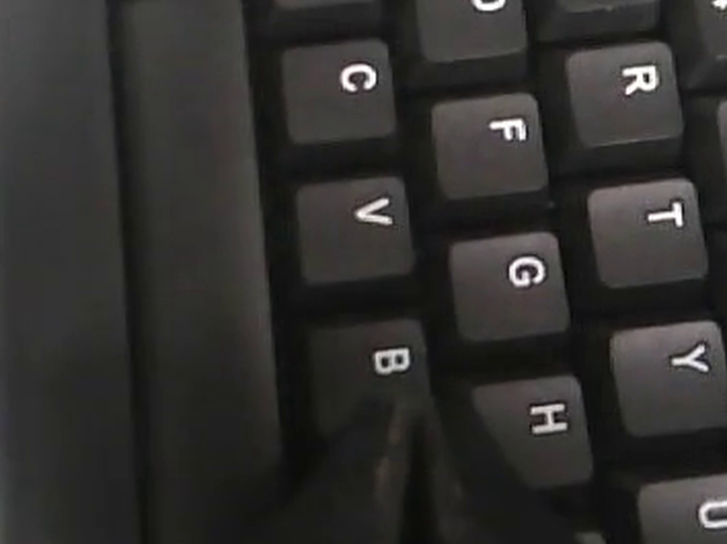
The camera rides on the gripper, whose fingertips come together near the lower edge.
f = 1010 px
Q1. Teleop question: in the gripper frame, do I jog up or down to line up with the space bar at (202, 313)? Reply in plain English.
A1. In the gripper's frame, pointing straight at the space bar at (202, 313) requires the gripper to move up.

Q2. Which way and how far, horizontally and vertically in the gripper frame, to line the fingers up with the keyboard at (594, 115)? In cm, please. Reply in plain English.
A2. To center the keyboard at (594, 115) on the tool axis, the gripper moves 2.4 cm to the right and 4.2 cm up.

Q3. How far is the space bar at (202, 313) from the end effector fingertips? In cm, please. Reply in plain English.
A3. The space bar at (202, 313) lies roughly 3.7 cm from the fingertips.

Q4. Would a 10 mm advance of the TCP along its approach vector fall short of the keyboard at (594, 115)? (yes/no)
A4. yes

